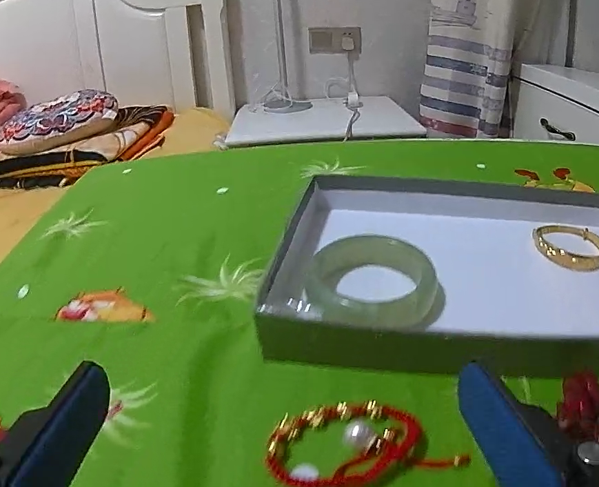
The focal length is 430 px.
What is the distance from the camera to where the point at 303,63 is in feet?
4.427

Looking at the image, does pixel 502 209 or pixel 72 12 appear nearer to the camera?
pixel 502 209

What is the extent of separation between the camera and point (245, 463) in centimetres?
16.6

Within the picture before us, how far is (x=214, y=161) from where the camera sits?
1.560 feet

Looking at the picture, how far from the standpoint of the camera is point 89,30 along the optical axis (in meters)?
1.196

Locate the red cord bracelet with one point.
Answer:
(344, 445)

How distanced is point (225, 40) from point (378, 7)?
0.520m

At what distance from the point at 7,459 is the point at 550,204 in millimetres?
372

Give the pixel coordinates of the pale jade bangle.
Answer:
(376, 279)

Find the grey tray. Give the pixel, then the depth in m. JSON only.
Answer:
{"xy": [486, 345], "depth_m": 0.183}

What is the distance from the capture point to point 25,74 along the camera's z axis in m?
1.242

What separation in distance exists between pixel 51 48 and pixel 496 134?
145.1 cm

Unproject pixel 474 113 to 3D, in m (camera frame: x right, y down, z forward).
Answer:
(0.479, -0.354, 1.057)

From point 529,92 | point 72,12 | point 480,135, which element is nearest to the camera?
point 529,92

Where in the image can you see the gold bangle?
(570, 245)

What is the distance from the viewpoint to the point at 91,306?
0.849 ft

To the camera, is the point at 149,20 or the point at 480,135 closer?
the point at 480,135

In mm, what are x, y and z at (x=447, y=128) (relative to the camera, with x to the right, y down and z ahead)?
(414, -319, 1109)

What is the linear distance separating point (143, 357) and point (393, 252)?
16.5 cm

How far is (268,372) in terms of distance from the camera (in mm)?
211

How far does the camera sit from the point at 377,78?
1.383 m
